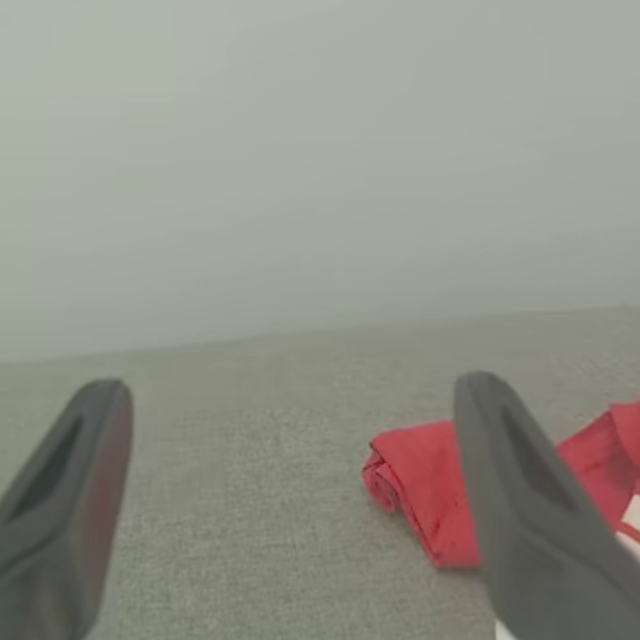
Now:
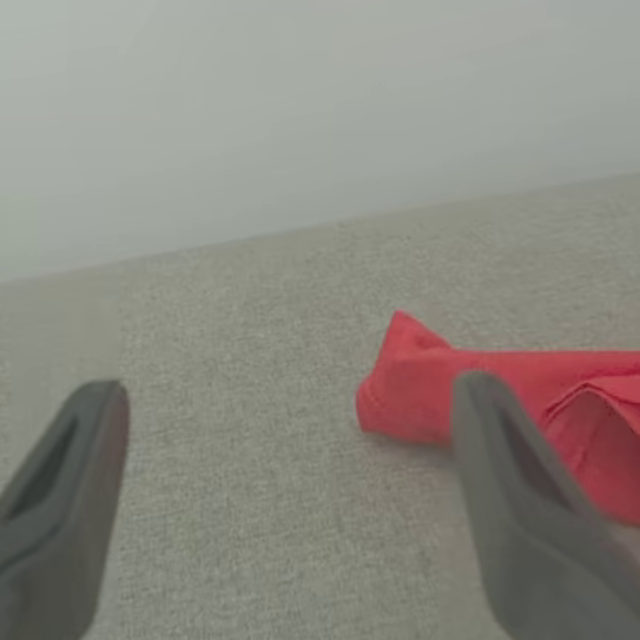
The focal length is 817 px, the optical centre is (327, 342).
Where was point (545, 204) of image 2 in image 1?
[469, 337]
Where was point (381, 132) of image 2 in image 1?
[329, 248]
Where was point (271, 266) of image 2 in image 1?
[201, 379]
